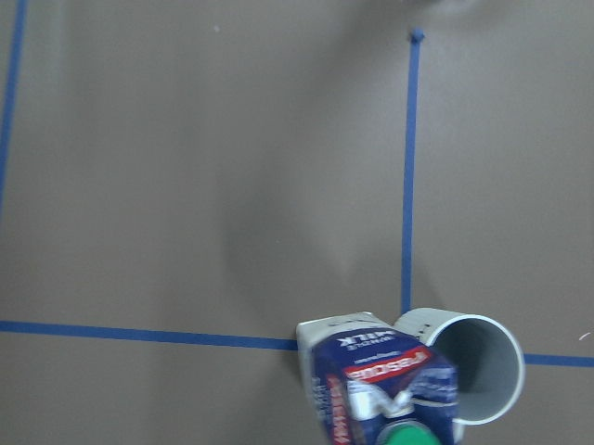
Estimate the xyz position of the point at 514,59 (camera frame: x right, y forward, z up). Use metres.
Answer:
(0.233, 0.463, 0.178)

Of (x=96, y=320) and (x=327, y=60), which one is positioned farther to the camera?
(x=327, y=60)

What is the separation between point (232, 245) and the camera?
418mm

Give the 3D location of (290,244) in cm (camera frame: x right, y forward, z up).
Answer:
(-0.6, 42.4, -1.9)

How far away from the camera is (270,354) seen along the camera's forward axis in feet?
1.354

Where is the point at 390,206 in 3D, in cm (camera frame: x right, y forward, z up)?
(9.4, 43.6, 1.9)

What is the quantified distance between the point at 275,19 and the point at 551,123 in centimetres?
31.3

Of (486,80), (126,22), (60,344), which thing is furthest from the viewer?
(486,80)

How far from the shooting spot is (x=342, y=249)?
428mm

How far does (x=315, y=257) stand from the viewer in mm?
425

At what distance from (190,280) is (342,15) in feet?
1.023

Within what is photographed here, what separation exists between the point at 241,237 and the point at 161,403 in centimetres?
17.1

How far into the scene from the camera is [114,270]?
406 millimetres

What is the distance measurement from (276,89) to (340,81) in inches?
2.62

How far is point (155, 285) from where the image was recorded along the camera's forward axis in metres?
0.409

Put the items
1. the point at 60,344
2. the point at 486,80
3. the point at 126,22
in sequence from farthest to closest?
1. the point at 486,80
2. the point at 126,22
3. the point at 60,344

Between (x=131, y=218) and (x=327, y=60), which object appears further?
(x=327, y=60)

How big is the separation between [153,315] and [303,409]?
0.548 feet

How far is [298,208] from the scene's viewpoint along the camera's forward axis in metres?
0.427

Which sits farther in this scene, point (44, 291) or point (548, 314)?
point (548, 314)

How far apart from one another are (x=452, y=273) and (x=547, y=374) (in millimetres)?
140

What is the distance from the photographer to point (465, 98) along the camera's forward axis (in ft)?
1.490

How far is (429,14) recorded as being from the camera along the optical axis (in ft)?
1.504
